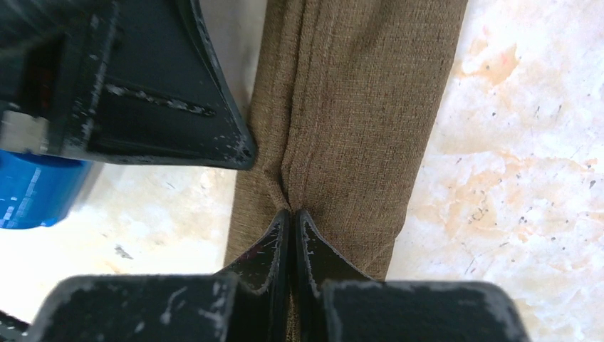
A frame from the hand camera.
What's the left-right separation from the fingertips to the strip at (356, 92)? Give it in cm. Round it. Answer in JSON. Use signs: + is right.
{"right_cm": 3}
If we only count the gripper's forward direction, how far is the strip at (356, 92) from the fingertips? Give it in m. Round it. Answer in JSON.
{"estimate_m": 0.04}
